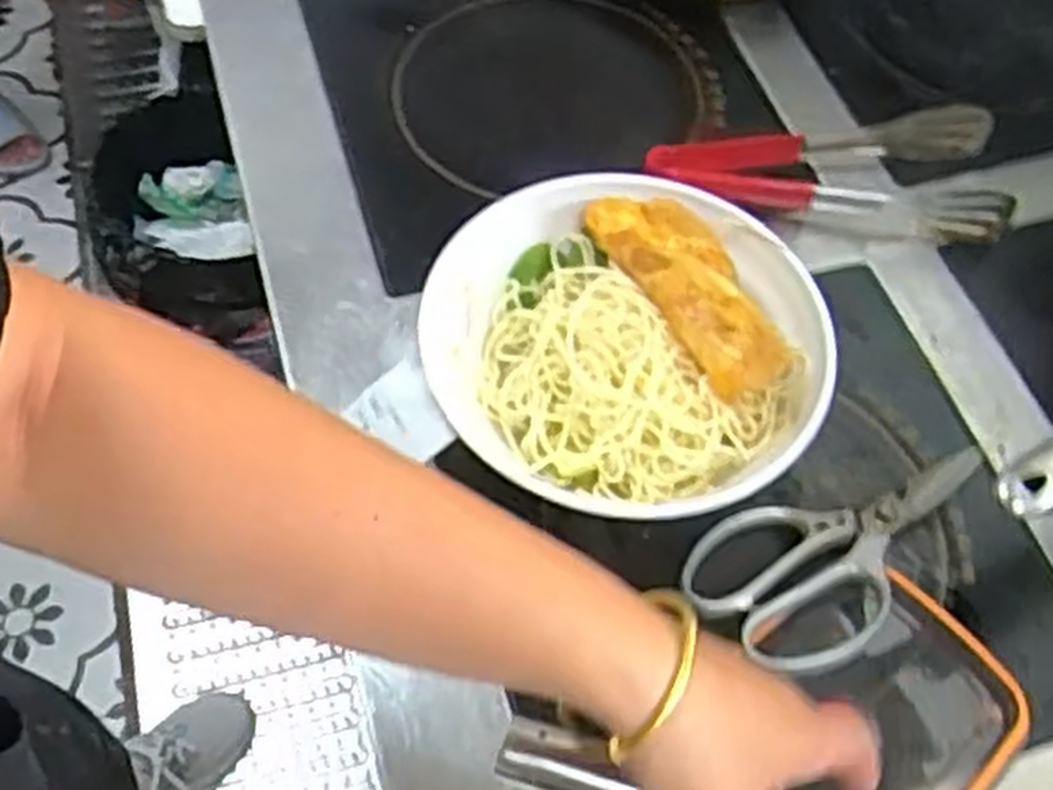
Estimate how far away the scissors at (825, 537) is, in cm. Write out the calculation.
Edges: (693, 547), (980, 466)
True size across the view ~ 16.1 cm
Size in the image = sqrt((980 - 693)**2 + (547 - 466)**2) = 298 px
Focal length ~ 1060 px
Depth = focal length * true size / size in the image = 1060 * 16.1 / 298 = 57.3 cm
